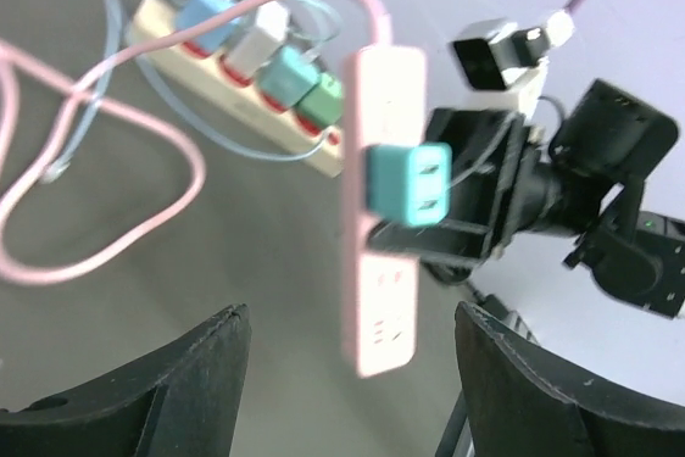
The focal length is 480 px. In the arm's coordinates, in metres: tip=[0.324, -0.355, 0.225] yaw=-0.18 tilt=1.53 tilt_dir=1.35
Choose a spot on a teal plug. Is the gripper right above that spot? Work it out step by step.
Teal plug: pixel (407, 178)
Spot straight below the gripper: (105, 444)
Offset right in the image ≈ 0.048 m
Offset up in the image ≈ 0.102 m
Image right, in the arm's axes = (cos(yaw), sin(yaw)) = (cos(-0.18), sin(-0.18)) = (0.984, -0.179)
Image up, in the arm's axes = (-sin(yaw), cos(yaw)) = (0.179, 0.984)
Move = offset right · image right + offset up · image up = 0.048 · (0.984, -0.179) + 0.102 · (0.179, 0.984) = (0.065, 0.092) m
Target = tip + move = (0.324, -0.355) + (0.065, 0.092) = (0.389, -0.263) m
Length of the move = √(0.065² + 0.092²) = 0.113 m
Lined up (within 0.02 m)? 0.113 ≥ 0.02, so no
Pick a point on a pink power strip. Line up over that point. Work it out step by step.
Pink power strip: pixel (385, 74)
Spot straight below the gripper: (105, 444)
Offset right in the image ≈ 0.030 m
Offset up in the image ≈ 0.167 m
Image right, in the arm's axes = (cos(yaw), sin(yaw)) = (cos(-0.18), sin(-0.18)) = (0.984, -0.179)
Image up, in the arm's axes = (-sin(yaw), cos(yaw)) = (0.179, 0.984)
Move = offset right · image right + offset up · image up = 0.030 · (0.984, -0.179) + 0.167 · (0.179, 0.984) = (0.059, 0.159) m
Target = tip + move = (0.324, -0.355) + (0.059, 0.159) = (0.383, -0.196) m
Length of the move = √(0.059² + 0.159²) = 0.170 m
Lined up before moving (within 0.02 m)? 0.170 ≥ 0.02, so no
